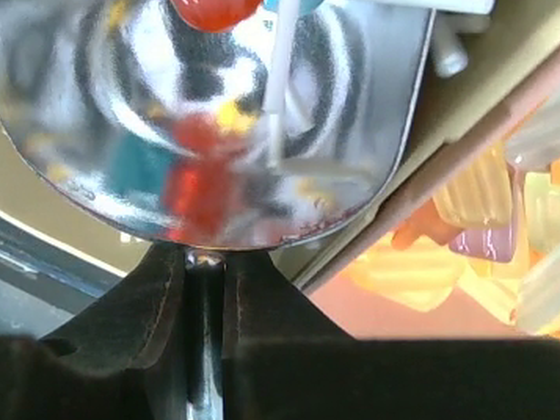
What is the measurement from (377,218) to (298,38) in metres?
0.034

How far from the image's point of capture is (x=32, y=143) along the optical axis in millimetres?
89

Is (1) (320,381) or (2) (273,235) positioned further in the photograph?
(2) (273,235)

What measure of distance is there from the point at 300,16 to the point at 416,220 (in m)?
0.078

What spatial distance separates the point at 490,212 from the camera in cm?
12.8

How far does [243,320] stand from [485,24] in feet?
0.163

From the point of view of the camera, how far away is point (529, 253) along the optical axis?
0.485ft

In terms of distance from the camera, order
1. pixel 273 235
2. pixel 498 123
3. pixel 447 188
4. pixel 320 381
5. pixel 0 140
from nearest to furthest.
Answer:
pixel 320 381, pixel 498 123, pixel 273 235, pixel 447 188, pixel 0 140

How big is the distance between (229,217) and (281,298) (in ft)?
0.049

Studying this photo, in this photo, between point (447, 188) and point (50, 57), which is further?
point (447, 188)

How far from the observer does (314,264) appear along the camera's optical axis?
0.120 metres

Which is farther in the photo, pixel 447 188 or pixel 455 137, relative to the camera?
pixel 447 188

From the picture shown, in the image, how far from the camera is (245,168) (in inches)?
3.67

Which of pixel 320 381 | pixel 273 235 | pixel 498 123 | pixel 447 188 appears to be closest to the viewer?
pixel 320 381

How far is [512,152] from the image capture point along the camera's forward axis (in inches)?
4.95

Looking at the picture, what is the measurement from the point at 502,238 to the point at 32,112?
105 millimetres

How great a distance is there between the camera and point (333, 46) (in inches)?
3.07

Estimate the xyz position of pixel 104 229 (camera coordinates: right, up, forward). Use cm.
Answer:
(-4.8, -0.5, 16.6)

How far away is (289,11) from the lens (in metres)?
0.072

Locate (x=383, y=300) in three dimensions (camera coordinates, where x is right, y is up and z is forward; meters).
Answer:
(0.027, -0.023, 0.168)

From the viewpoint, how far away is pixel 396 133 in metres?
0.082

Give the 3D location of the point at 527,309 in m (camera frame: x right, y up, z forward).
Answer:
(0.062, -0.025, 0.161)

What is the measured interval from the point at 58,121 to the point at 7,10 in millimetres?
18
